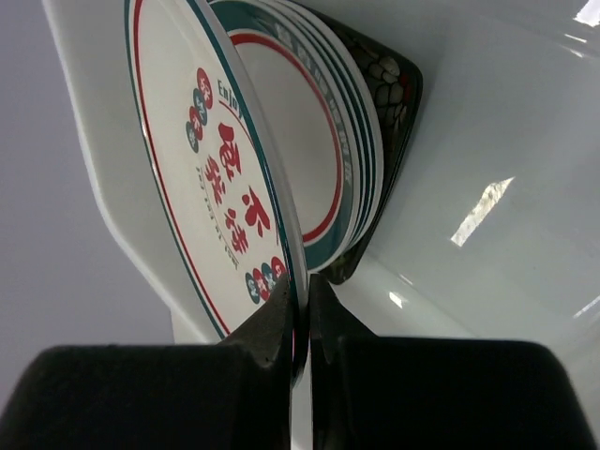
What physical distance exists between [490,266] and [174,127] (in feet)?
0.73

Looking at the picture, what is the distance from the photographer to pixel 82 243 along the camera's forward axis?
0.60 m

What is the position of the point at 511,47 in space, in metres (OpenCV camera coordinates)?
(0.108, -0.094, 0.190)

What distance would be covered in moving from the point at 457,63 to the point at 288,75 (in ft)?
0.32

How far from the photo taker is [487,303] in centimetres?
26.0

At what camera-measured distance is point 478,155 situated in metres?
0.22

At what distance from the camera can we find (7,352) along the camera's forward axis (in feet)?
2.08

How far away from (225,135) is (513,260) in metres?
0.19

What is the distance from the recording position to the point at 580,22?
16.7 cm

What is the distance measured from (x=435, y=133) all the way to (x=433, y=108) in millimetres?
16

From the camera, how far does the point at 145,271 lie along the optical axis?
0.33 m

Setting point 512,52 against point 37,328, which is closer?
point 512,52

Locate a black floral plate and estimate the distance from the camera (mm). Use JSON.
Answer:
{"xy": [392, 84], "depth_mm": 214}

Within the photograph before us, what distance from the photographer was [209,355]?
3.5 cm

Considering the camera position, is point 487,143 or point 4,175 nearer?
point 487,143

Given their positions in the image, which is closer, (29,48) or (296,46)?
(296,46)

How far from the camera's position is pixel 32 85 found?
0.42m

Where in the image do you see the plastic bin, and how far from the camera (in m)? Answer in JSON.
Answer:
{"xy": [506, 141], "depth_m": 0.210}

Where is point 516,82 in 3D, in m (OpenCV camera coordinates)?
(0.113, -0.078, 0.195)
